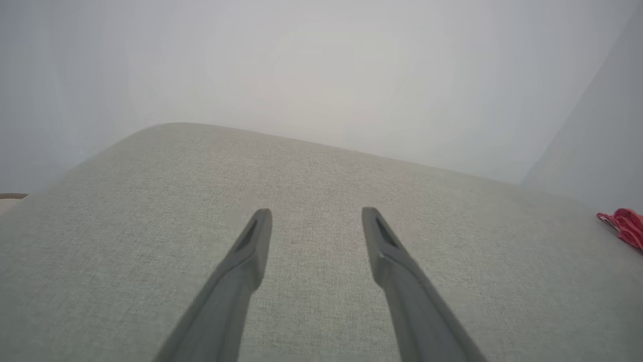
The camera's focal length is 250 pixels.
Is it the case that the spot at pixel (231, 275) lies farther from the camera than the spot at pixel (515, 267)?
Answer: Nope.
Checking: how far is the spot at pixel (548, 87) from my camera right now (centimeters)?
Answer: The spot at pixel (548, 87) sits about 61.7 cm away.
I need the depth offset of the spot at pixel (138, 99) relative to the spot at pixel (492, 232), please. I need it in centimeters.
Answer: Around 32.0 cm deeper.
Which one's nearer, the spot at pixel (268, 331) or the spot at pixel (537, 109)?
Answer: Going with the spot at pixel (268, 331).
